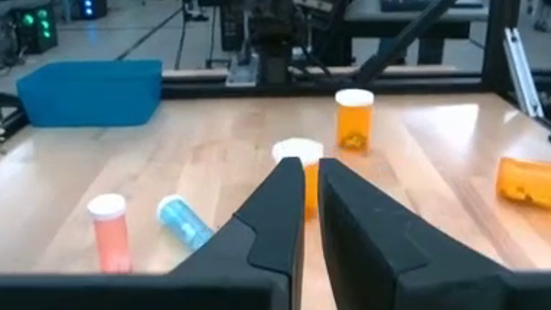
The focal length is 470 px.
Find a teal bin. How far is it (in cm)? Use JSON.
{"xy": [78, 94], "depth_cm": 63.8}
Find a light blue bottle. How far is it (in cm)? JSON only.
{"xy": [181, 219], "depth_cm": 40.0}
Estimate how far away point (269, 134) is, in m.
0.616
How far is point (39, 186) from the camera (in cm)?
49.7
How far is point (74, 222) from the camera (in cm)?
43.0
